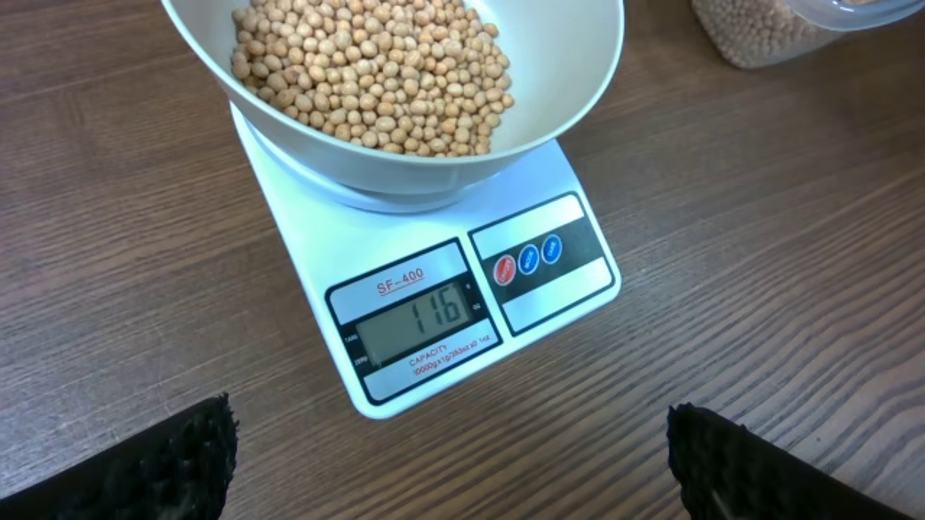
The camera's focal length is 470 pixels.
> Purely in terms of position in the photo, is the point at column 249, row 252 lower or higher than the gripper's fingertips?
Higher.
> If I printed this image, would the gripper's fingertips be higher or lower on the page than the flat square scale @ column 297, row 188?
Lower.
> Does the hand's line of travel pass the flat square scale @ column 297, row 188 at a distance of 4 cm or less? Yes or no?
No.
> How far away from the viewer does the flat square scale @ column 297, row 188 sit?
21.3 cm.
